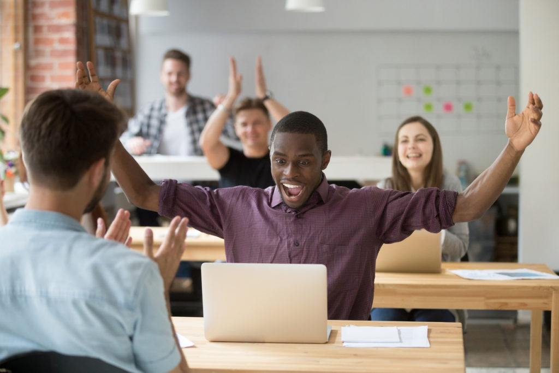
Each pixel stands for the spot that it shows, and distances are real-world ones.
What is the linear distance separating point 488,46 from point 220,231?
15.2ft

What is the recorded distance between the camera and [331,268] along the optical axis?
1.90 meters

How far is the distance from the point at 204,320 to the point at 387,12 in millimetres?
4749

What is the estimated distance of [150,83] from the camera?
617cm

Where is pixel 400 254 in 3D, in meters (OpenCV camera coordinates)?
(0.52, 0.29, 2.73)

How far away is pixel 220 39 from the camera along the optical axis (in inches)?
240

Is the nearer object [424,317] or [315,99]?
[424,317]

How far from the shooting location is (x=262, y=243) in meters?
1.93

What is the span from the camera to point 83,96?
1091 mm

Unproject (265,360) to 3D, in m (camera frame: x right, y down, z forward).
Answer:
(-0.03, 0.43, 1.58)

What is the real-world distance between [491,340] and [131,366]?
315 centimetres

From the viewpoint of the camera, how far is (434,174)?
3.20 meters

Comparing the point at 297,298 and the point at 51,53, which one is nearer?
the point at 297,298

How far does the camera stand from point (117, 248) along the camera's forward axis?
1.05m

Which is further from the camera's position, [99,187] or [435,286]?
[435,286]

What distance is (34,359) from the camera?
105 cm

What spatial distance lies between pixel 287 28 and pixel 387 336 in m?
4.66

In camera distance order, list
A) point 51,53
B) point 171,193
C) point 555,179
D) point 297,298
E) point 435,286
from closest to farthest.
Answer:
point 297,298, point 171,193, point 435,286, point 555,179, point 51,53

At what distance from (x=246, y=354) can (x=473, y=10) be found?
501cm

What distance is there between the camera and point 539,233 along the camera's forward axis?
13.1 ft

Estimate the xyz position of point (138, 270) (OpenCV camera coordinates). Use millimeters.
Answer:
(-228, 135, 1031)

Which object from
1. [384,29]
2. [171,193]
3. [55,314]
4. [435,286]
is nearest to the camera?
[55,314]

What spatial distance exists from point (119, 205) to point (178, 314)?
120 centimetres
